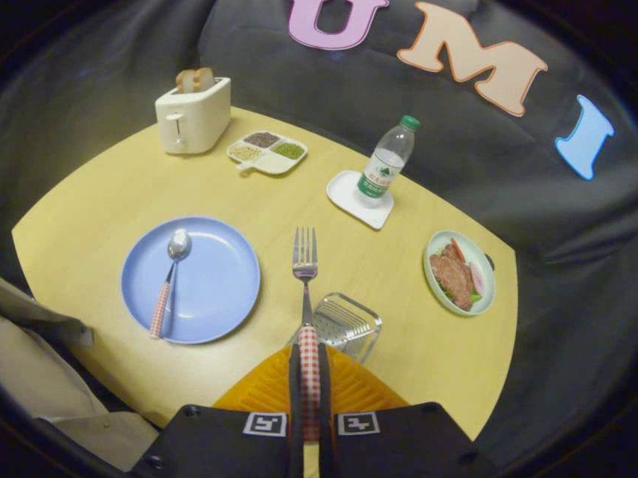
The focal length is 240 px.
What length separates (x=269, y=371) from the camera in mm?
104

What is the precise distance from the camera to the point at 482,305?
386 mm

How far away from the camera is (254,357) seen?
0.933 feet

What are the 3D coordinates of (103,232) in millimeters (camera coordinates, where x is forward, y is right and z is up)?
(330, -409, 23)

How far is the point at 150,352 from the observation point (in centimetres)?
24.6

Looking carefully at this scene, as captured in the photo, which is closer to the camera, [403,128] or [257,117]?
[403,128]

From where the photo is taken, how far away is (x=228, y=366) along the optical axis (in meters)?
0.267

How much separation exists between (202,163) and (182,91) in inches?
8.52

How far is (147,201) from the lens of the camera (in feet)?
1.276

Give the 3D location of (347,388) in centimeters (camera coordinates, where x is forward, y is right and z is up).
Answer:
(8.8, 1.3, -7.6)

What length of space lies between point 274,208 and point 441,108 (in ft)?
1.639

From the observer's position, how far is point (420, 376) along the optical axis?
12.01 inches

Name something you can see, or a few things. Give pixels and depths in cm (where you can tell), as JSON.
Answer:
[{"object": "fork", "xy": [304, 271], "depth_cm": 20.8}, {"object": "white toaster", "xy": [193, 116], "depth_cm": 38.5}, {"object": "spoon", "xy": [169, 280], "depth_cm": 29.6}, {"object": "wire cutlery holder", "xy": [345, 326]}, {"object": "blue plate", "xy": [217, 288], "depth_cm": 32.2}, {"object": "water bottle", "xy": [385, 166]}]

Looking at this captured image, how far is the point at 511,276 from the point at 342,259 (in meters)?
0.477

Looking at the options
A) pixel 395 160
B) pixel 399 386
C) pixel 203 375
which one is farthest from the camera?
pixel 395 160

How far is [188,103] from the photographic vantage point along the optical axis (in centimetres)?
35.5

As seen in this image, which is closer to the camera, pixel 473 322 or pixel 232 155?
pixel 473 322

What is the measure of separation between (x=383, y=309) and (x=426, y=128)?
1.717ft
